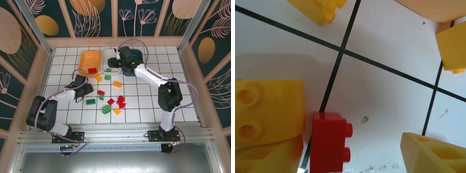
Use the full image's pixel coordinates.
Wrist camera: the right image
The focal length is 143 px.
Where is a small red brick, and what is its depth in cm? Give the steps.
Location: (329, 142)
Opposite edges: (311, 141), (344, 144)
Apparent size = sqrt((344 - 311)^2 + (144 - 141)^2) = 33 px
True size: about 2.0 cm
Depth = focal length * true size / apparent size = 143 * 2.0 / 33 = 8.7 cm
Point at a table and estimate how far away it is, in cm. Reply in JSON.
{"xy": [390, 100], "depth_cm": 12.8}
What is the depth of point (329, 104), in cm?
11.5
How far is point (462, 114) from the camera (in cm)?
14.9
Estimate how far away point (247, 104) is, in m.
0.07
